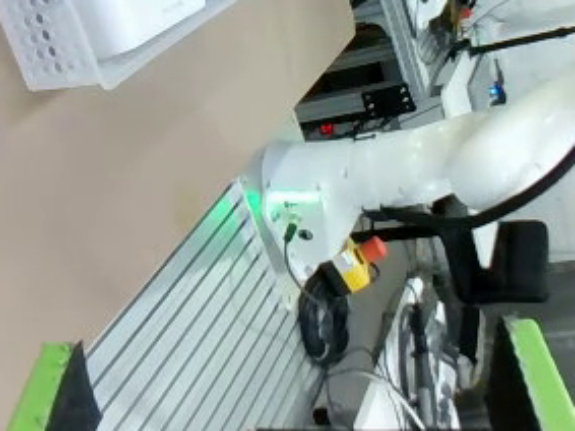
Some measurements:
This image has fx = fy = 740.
The z-distance from the camera to point (x=378, y=78) is 2161 mm.
The z-distance from the camera to point (x=49, y=181) is 511 mm.
Out of point (x=362, y=393) and point (x=238, y=155), the one further from the camera is point (x=362, y=393).
In this image, the depth of point (x=216, y=265) is roughly 964 mm.
In the real scene, point (x=362, y=393) and point (x=216, y=265) are separated by 354 mm, point to point.
Of the pair point (x=380, y=251) and point (x=269, y=381), the one farther out is point (x=380, y=251).
Going straight from point (x=269, y=381) to point (x=380, y=251) covers 304 mm.
